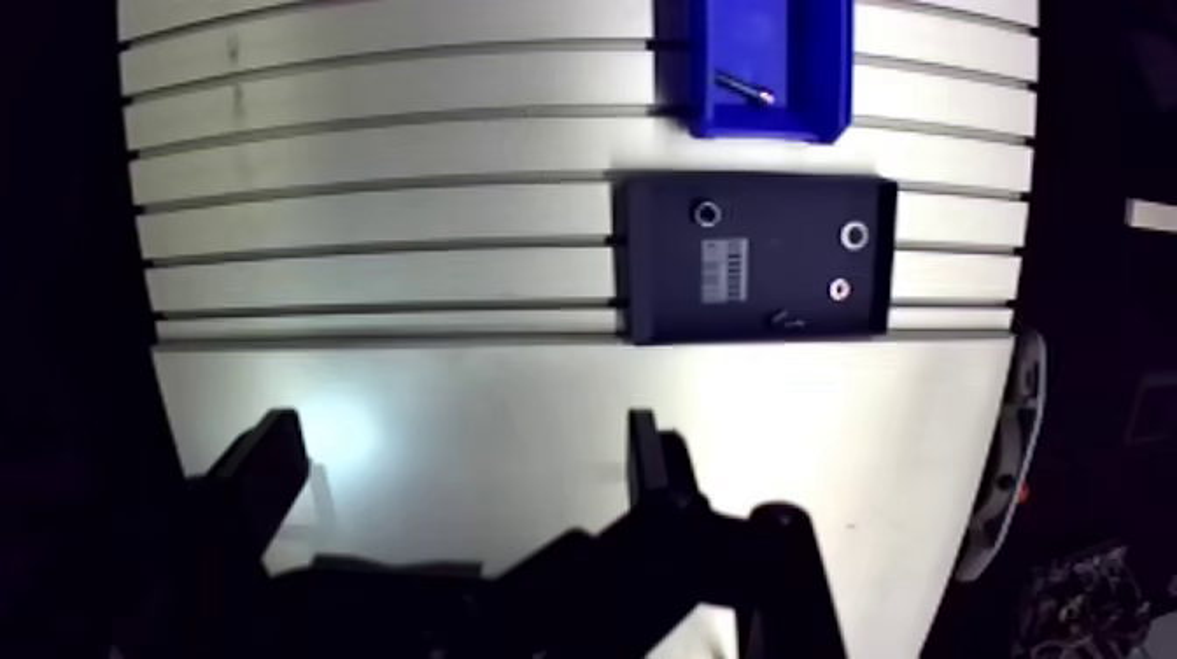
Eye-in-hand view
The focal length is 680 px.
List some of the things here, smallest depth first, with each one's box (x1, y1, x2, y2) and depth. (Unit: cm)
blue plastic bin: [692, 0, 853, 144]; 44.6 cm
black screw: [715, 72, 776, 105]; 45.8 cm
metal ring: [692, 200, 723, 228]; 49.1 cm
metal ring: [841, 221, 870, 252]; 49.9 cm

